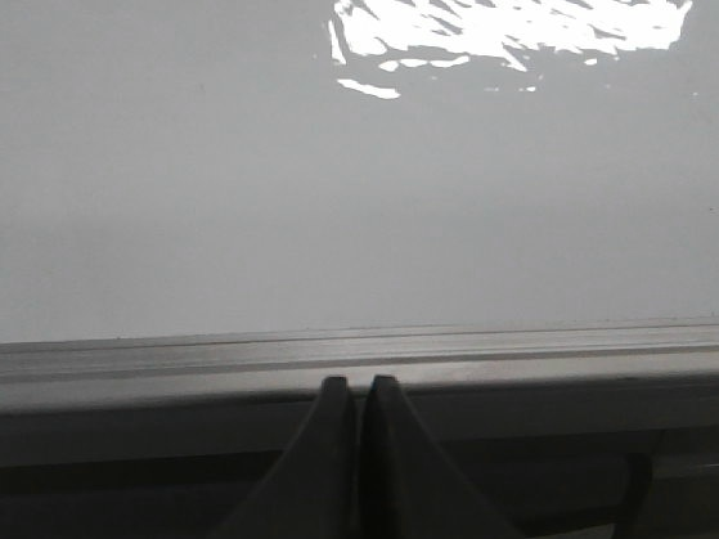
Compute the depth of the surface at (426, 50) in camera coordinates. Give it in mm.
Roughly 203 millimetres.
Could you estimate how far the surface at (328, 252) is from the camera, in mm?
Estimated at 195 millimetres.
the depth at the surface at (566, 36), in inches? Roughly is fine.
About 8 inches.
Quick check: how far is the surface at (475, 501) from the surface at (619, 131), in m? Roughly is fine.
About 0.17 metres, straight-line.
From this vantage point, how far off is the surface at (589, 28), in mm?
Depth: 209 millimetres.
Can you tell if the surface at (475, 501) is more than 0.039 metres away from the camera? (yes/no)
Yes.
